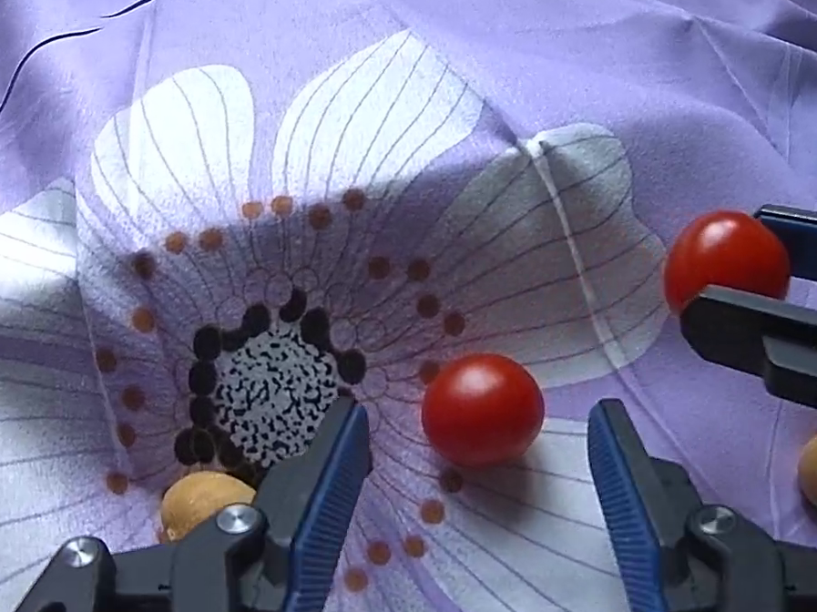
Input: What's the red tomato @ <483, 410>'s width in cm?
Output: 3 centimetres
